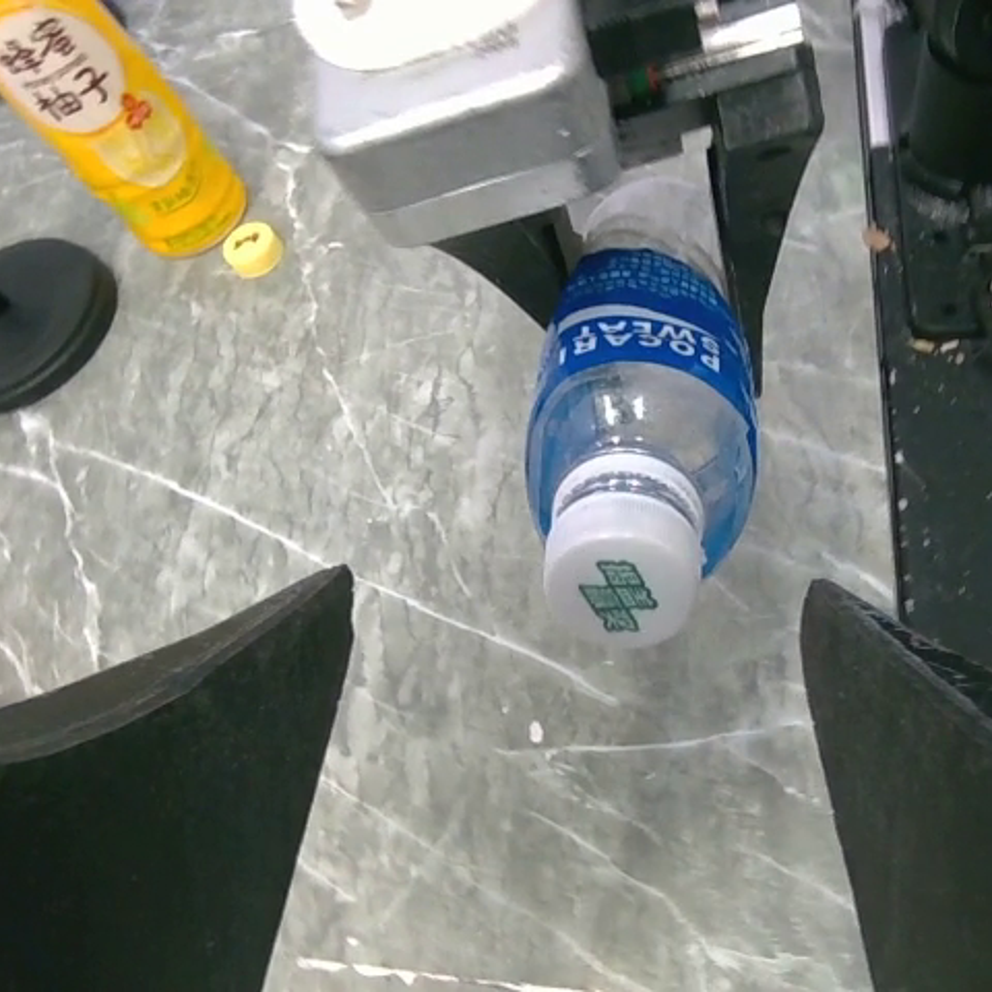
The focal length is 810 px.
Q: Out of the white cap at pixel (623, 563) and the bottle at pixel (58, 60), which is closer to the end effector?
A: white cap
Q: The distance from the gripper fingertips to the yellow cap at pixel (251, 249) is what in cm? No need to be exact.
A: 38
